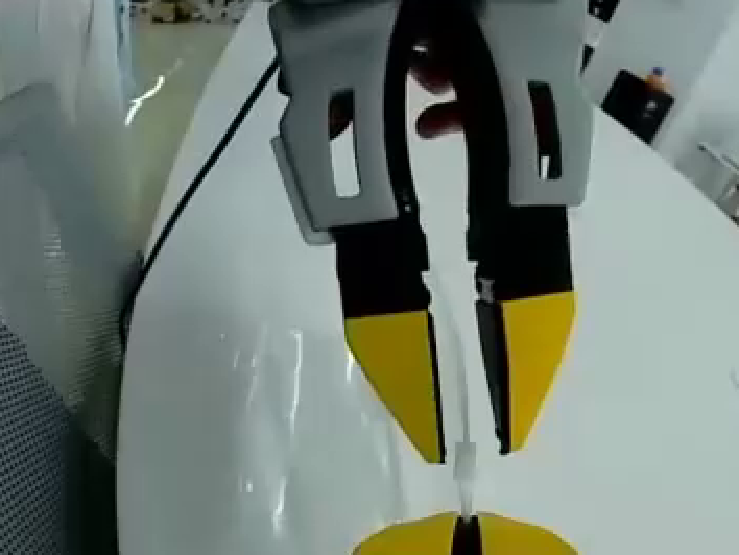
Operator: Which has the larger distance to the camera, point (389,21) or point (721,42)?
Robot: point (721,42)
Operator: What's the depth of point (391,499) in this frame? Roughly is fine.
Robot: 224 mm
Operator: how far away is point (142,69) from the camera in this shot
Roughly is fine.
Robot: 2540 mm
Operator: Distance from camera to point (531,192): does it exceed 200 mm? Reply YES or NO.
Robot: NO
Operator: Not the pixel distance, the real one: how far is point (391,499) from point (142,69)? Roughly is fine.
Robot: 3229 mm
Operator: How far back from the lens is point (516,36)? Roughly is fine.
Robot: 105 mm
Operator: I'm wondering how far point (721,42) is from point (389,21). Roughly is fine.
Robot: 2621 mm
Operator: please estimate depth for point (591,553)
Roughly is fine.
Robot: 209 mm
